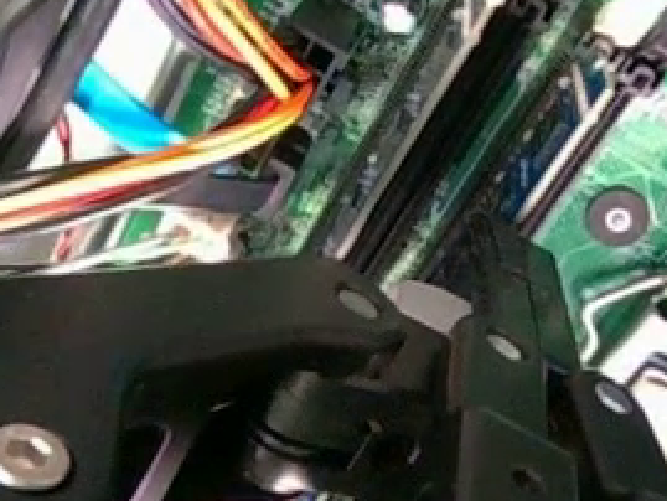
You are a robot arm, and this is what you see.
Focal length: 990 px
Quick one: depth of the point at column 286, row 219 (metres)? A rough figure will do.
approximately 0.19 metres

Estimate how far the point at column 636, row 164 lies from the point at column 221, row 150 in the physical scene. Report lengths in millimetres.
approximately 78 millimetres

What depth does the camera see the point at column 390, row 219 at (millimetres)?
approximately 180 millimetres

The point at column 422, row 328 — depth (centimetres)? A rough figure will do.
approximately 13 centimetres

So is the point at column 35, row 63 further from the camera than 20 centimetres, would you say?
no

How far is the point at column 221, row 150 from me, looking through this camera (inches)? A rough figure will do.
approximately 6 inches

